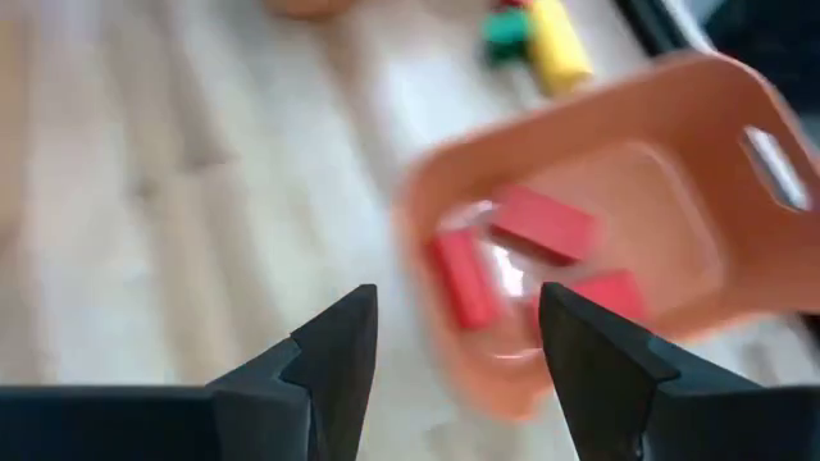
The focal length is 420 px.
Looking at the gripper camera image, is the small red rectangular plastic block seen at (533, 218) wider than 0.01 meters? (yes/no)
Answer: Yes
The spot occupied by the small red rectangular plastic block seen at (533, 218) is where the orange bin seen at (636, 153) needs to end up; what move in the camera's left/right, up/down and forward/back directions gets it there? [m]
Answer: Left 0.078 meters, down 0.046 meters, back 0.028 meters
